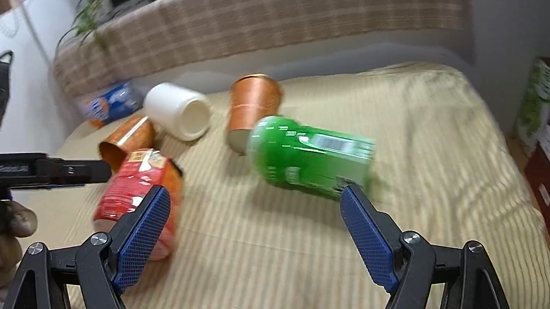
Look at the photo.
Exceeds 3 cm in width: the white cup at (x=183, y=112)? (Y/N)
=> Y
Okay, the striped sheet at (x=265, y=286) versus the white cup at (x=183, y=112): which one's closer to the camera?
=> the striped sheet
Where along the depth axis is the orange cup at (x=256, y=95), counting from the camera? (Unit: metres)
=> 0.301 m
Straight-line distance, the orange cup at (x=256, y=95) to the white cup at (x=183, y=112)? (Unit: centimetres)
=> 10.3 cm
